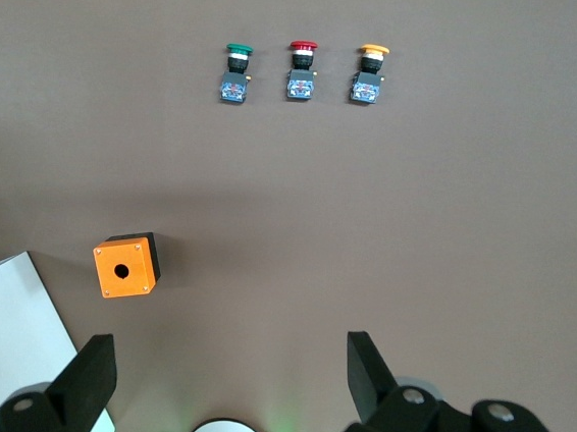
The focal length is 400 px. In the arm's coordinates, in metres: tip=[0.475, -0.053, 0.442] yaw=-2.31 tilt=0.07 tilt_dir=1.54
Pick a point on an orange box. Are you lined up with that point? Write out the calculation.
Orange box: pixel (126, 258)
Spot straight below the gripper: (263, 186)
Error right in the picture ≈ -0.197 m
Error up in the picture ≈ -0.094 m
Picture right, in the arm's axes = (cos(yaw), sin(yaw)) = (cos(-2.31), sin(-2.31)) = (-0.674, -0.739)
Picture up, in the arm's axes = (-sin(yaw), cos(yaw)) = (0.739, -0.674)
Move = error right · picture right + error up · picture up = -0.197 · (-0.674, -0.739) + (-0.094) · (0.739, -0.674) = (0.063, 0.209) m
Goal = tip + move = (0.475, -0.053) + (0.063, 0.209) = (0.538, 0.156) m
Length of the move = √(0.063² + 0.209²) = 0.218 m
Lined up (within 0.02 m)? 0.218 ≥ 0.02, so no
